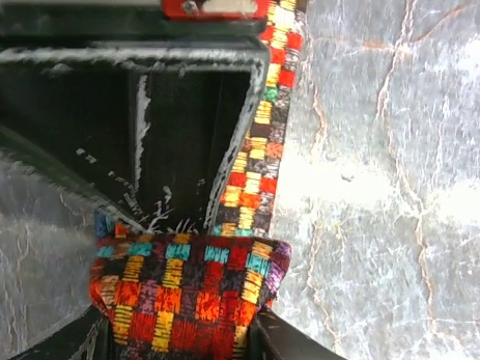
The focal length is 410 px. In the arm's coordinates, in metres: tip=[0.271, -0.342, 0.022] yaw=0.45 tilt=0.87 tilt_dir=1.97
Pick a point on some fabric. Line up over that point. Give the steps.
Fabric: pixel (181, 297)
Going straight down, the gripper lands at: (181, 292)
Gap right in the picture: about -0.002 m
Gap up in the picture: about 0.004 m
Picture right, in the arm's axes = (cos(yaw), sin(yaw)) = (cos(0.45), sin(0.45)) = (0.900, 0.435)
Picture up, in the arm's axes = (-sin(yaw), cos(yaw)) = (-0.435, 0.900)
Move = gap right * picture right + gap up * picture up = -0.002 * (0.900, 0.435) + 0.004 * (-0.435, 0.900) = (-0.004, 0.003) m
New position = tip + move = (0.271, -0.342) + (-0.004, 0.003) = (0.267, -0.339) m
Distance to move = sqrt((-0.004)^2 + 0.003^2) = 0.005 m
Lined up to begin with (within 0.02 m)? 0.005 < 0.02, so yes
